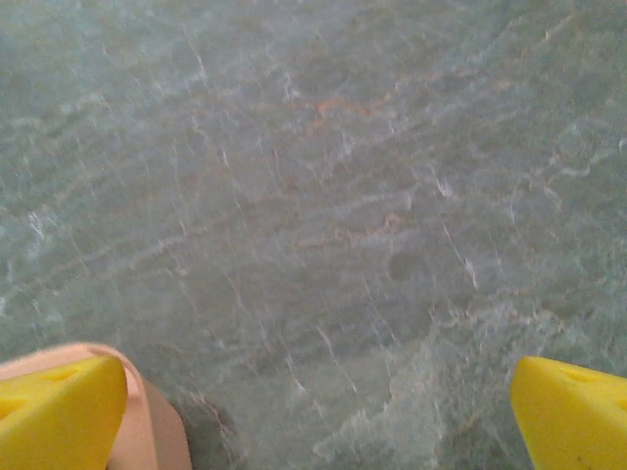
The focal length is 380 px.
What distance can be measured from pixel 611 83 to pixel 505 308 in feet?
0.502

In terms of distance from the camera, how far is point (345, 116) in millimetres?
203

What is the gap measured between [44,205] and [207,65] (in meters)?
0.123

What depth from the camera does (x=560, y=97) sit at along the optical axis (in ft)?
0.657

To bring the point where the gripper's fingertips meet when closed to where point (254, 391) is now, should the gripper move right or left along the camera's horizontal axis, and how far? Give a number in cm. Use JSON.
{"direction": "left", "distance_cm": 2.2}

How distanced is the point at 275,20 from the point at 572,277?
0.776 ft

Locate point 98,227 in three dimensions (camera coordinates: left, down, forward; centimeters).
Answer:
(10.0, -0.2, 17.4)

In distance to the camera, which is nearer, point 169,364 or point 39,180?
point 169,364

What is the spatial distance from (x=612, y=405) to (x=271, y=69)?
0.224 m

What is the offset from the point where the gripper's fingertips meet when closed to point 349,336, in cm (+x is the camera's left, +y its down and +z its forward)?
(-1.1, 0.3, 4.6)

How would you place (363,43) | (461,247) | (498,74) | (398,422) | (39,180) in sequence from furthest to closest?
(363,43)
(498,74)
(39,180)
(461,247)
(398,422)

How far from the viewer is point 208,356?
0.138 metres

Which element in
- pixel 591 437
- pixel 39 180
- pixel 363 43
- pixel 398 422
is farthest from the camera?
pixel 363 43

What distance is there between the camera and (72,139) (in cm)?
20.8

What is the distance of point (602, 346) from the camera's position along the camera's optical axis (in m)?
0.131

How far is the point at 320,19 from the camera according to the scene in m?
0.258

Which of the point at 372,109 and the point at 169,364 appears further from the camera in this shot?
the point at 372,109

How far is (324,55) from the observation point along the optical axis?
23.5 centimetres

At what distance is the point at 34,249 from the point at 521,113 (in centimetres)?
24.3

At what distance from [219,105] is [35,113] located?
11.1cm

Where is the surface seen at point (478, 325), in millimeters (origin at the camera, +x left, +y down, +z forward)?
(-58, 34, 138)

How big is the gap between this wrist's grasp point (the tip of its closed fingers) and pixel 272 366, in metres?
0.046

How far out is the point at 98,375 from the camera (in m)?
0.083

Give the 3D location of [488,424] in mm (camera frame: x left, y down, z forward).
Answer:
(-54, 61, 120)

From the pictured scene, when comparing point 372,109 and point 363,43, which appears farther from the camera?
point 363,43

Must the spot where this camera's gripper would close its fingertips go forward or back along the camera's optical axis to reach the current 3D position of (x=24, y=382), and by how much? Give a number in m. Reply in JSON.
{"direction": "back", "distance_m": 0.017}

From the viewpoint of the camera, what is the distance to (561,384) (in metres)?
0.076
